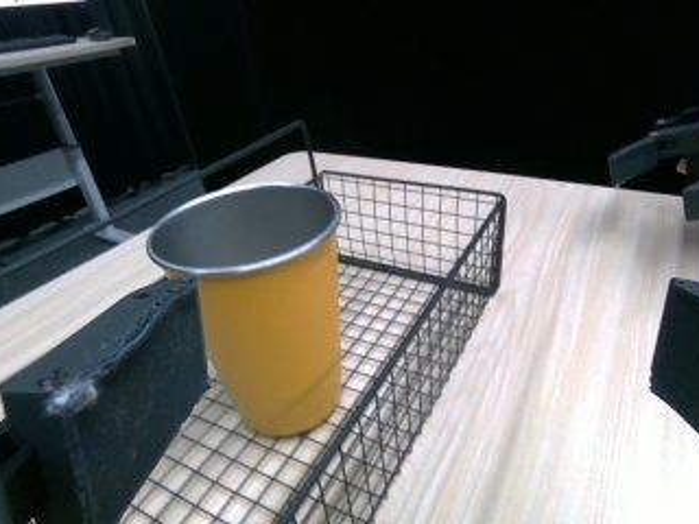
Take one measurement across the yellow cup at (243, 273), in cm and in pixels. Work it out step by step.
Real size ≈ 11.8 cm
Edges: (243, 188), (243, 420)
Apparent size = 420 - 188 = 232 px
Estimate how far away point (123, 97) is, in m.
2.05
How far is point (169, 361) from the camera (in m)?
0.07
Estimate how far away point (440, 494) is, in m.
0.22
